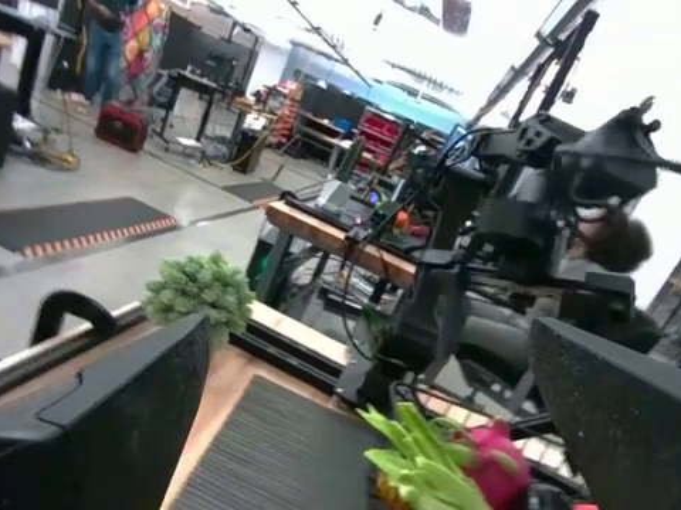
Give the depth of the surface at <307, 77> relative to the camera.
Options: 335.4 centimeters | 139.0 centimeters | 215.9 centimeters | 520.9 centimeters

520.9 centimeters

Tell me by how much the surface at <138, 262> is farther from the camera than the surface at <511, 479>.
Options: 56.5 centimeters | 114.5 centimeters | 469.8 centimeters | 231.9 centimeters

231.9 centimeters

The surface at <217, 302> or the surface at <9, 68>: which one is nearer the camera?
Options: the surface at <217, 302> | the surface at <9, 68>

the surface at <217, 302>

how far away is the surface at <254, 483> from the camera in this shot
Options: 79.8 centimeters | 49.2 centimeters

49.2 centimeters

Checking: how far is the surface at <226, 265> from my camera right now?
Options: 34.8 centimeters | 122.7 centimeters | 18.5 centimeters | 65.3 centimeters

65.3 centimeters

